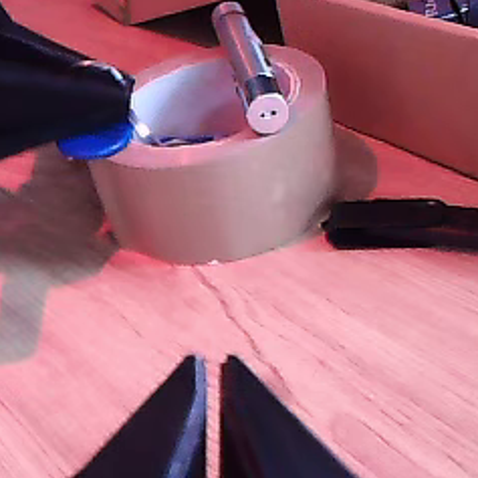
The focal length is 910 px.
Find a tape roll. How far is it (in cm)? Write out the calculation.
Position in the image: (226, 198)
Opposite edges: (91, 170), (334, 143)
Apparent size = √((334 - 91)² + (170 - 143)²) = 244 px
True size ≈ 10.1 cm
Depth = focal length · true size / apparent size = 910 · 10.1 / 244 = 37.7 cm
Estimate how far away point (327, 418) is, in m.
0.293
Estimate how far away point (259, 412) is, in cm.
11.0
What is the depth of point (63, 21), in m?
0.657
